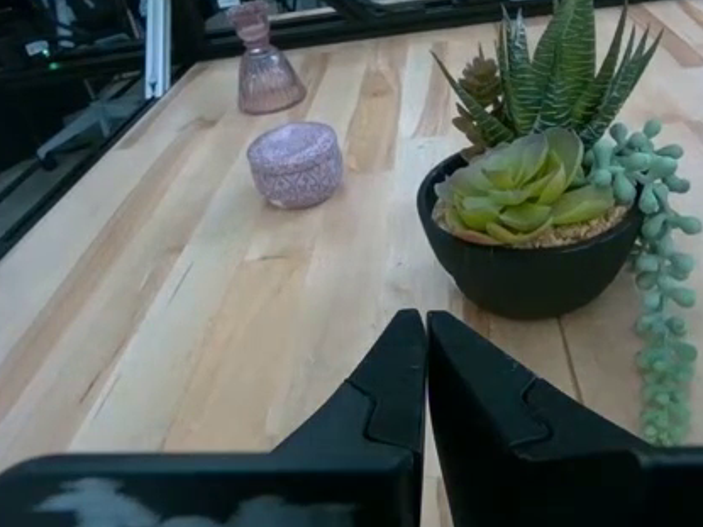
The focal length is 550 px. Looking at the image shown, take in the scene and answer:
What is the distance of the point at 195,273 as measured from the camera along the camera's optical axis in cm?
34.1

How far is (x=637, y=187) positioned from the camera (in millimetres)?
219

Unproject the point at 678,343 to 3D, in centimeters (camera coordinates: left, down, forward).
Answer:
(-13.7, 3.3, 22.4)

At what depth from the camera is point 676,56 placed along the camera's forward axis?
462 mm

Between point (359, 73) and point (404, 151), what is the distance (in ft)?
0.620

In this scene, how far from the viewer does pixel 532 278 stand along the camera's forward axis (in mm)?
222

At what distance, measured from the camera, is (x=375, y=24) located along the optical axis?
0.650 m

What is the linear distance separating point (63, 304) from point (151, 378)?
10.3cm

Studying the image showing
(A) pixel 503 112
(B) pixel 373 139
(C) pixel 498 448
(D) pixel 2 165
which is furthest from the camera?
(D) pixel 2 165

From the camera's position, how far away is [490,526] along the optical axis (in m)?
0.069

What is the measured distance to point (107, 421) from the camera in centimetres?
26.2

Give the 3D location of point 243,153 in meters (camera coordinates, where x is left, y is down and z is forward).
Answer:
(0.090, -0.092, 0.464)

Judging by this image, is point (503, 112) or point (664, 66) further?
point (664, 66)

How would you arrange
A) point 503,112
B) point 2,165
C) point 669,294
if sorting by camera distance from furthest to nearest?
point 2,165
point 503,112
point 669,294

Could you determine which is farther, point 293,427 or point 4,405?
point 4,405

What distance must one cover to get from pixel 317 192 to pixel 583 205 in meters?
0.195

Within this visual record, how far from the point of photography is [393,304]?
288mm

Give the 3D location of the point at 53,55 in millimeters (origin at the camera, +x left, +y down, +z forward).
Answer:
(398, -279, 749)

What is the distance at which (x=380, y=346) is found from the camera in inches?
3.45

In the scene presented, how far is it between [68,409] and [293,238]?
6.03 inches

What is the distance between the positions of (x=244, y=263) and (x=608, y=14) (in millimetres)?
496

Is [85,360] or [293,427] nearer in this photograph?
[293,427]

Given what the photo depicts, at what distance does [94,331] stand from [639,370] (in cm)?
27.9
